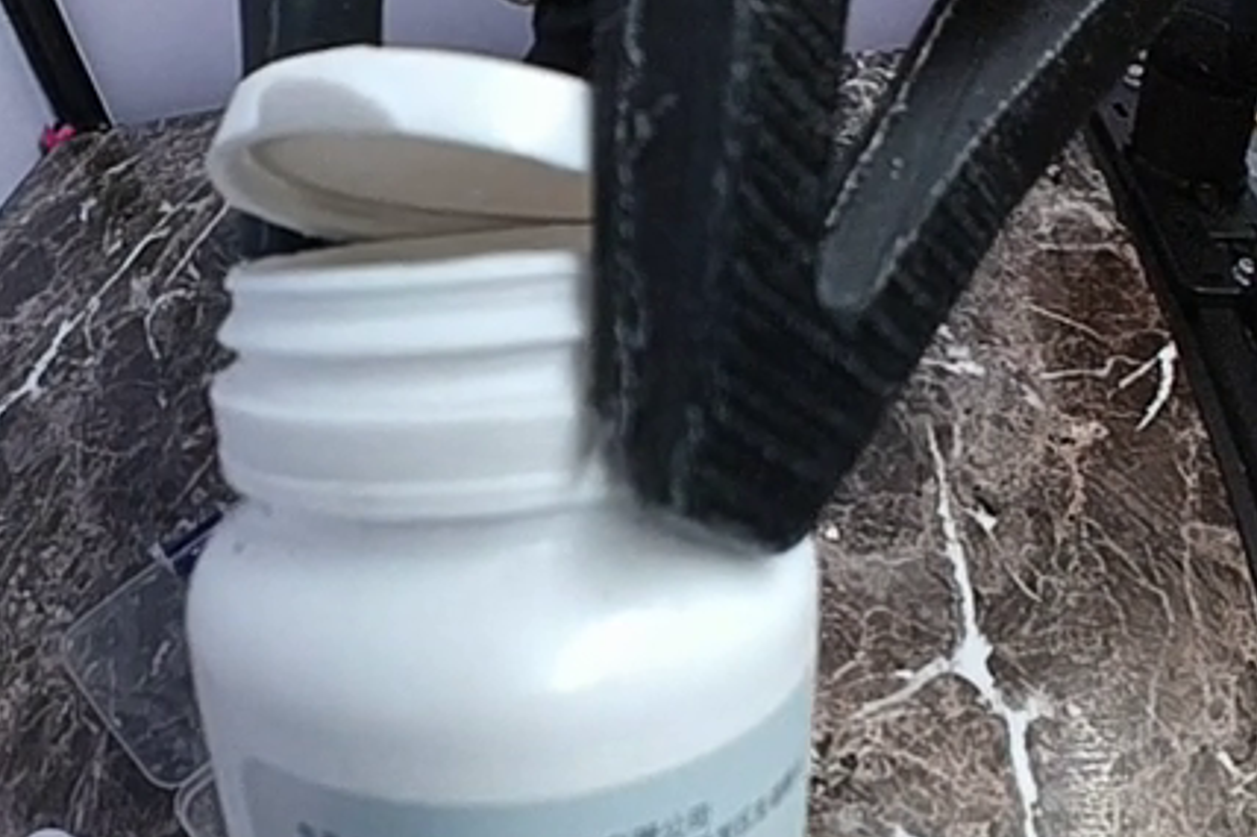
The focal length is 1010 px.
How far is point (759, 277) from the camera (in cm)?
5.2
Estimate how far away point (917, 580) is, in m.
0.32
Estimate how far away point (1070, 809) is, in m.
0.25
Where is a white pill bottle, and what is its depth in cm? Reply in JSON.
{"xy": [509, 706], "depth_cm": 5.5}
